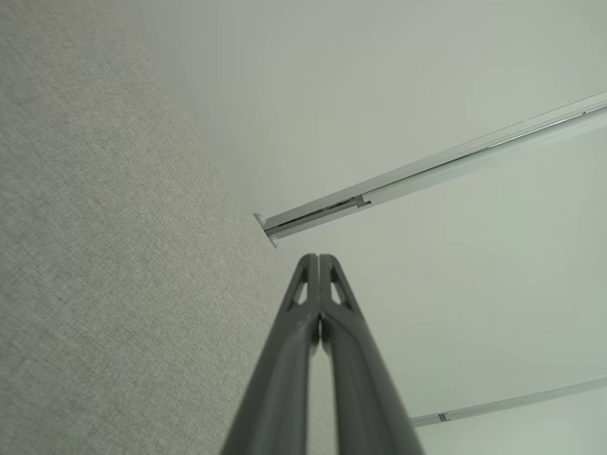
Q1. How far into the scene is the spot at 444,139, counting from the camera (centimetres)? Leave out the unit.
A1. 67.6

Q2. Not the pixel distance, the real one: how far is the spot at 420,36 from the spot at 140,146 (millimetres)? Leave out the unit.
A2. 553

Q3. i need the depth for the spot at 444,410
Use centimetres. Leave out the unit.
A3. 119.9

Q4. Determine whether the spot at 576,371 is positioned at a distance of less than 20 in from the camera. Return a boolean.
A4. false

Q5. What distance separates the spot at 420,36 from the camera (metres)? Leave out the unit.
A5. 0.576

